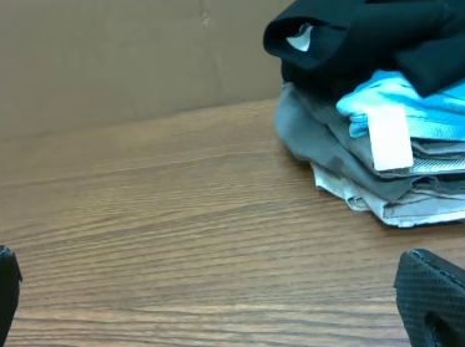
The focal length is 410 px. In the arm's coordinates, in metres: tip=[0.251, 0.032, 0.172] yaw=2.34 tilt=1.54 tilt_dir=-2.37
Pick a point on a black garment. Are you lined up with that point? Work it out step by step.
Black garment: at (425, 16)
Where the gripper would land if lowered vertically: below the image
Gap right in the image ≈ 0.166 m
Gap up in the image ≈ 0.250 m
Image right, in the arm's axes = (cos(yaw), sin(yaw)) = (cos(2.34), sin(2.34)) = (-0.696, 0.718)
Image up, in the arm's axes = (-sin(yaw), cos(yaw)) = (-0.718, -0.696)
Move = gap right * image right + gap up * image up = 0.166 * (-0.696, 0.718) + 0.250 * (-0.718, -0.696) = (-0.295, -0.055) m
Target = tip + move = (0.251, 0.032) + (-0.295, -0.055) = (-0.044, -0.023) m
Distance to move = sqrt((-0.295)^2 + (-0.055)^2) = 0.300 m
Lined up (within 0.02 m)? 0.300 >= 0.02, so no
